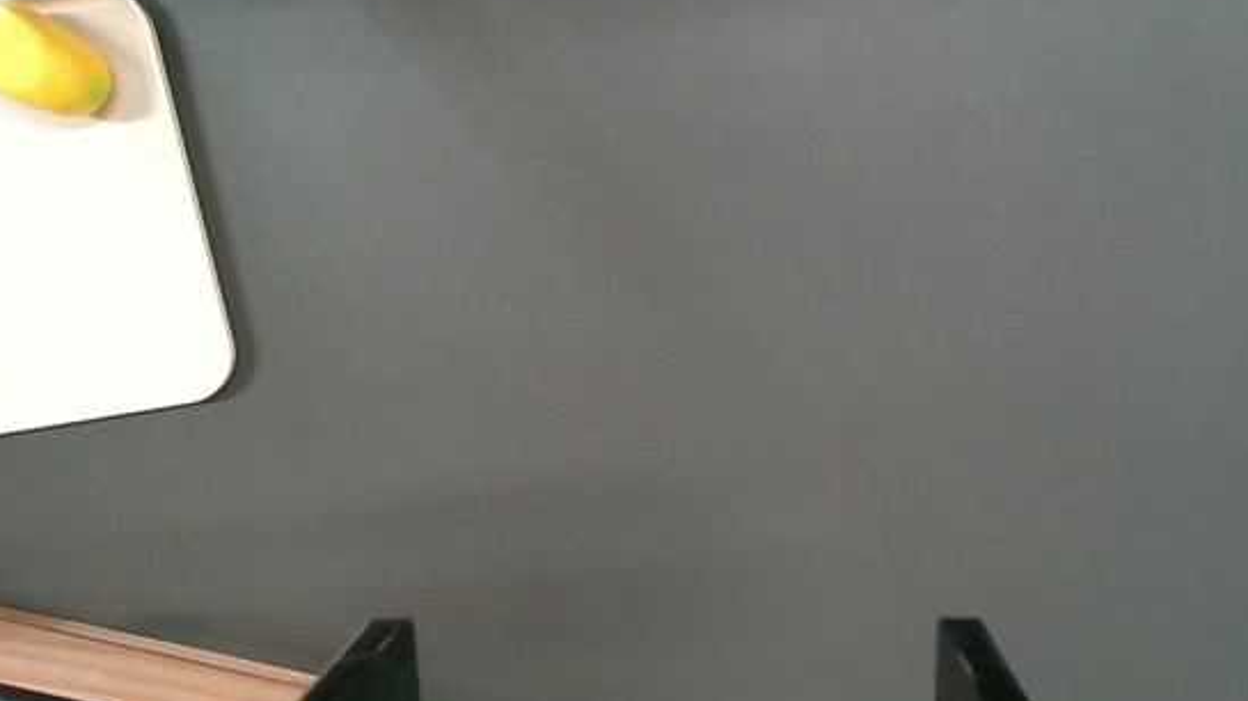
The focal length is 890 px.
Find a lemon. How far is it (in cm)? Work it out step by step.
Position in the image: (37, 60)
Edge pixels: (19, 100), (56, 24)
Size in pixels = √((56 - 19)² + (100 - 24)²) = 85 px
Real size ≈ 5.0 cm
Distance from the camera = focal length × real size / size in pixels = 890 × 5.0 / 85 = 52.4 cm
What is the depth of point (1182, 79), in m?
0.551
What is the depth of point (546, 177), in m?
0.560
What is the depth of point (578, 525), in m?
0.596
